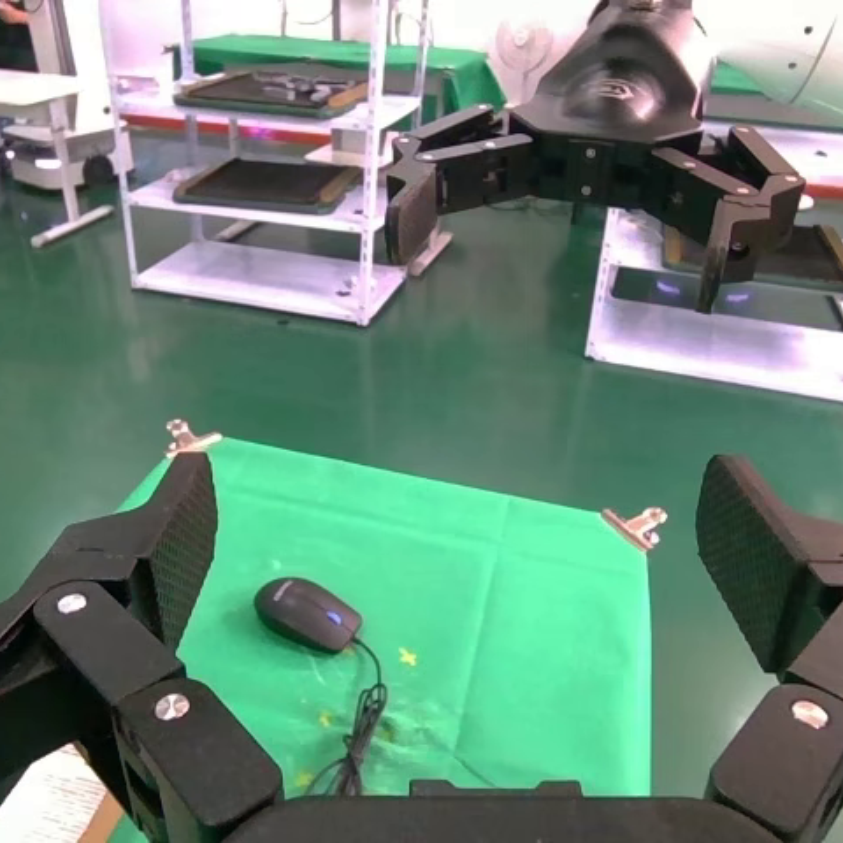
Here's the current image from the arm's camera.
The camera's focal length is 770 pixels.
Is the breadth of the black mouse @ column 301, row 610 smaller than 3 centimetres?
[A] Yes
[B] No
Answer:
B
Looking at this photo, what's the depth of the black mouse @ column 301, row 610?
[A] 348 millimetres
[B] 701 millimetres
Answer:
B
